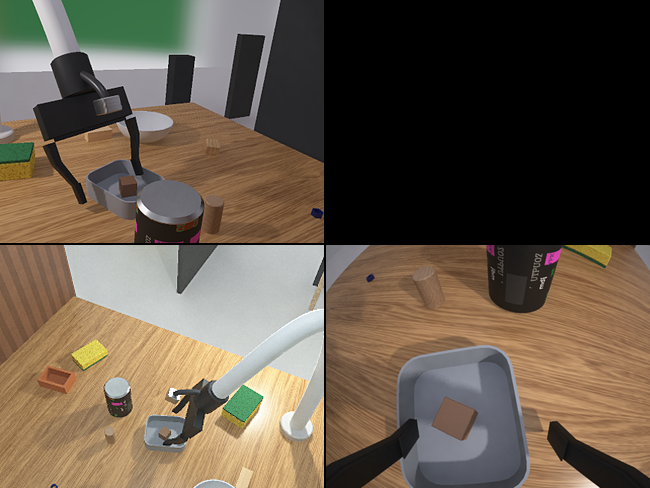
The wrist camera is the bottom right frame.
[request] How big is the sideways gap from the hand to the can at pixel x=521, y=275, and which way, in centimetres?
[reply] About 3.4 cm to the right.
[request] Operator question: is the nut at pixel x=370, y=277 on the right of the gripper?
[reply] No.
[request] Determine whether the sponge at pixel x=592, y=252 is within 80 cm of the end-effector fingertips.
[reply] Yes.
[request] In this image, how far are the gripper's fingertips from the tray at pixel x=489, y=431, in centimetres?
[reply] Something like 1.5 cm.
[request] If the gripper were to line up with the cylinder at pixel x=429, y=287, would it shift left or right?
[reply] Left, judging by the image.
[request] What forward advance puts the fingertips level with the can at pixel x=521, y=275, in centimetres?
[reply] Around 2.5 cm forward.
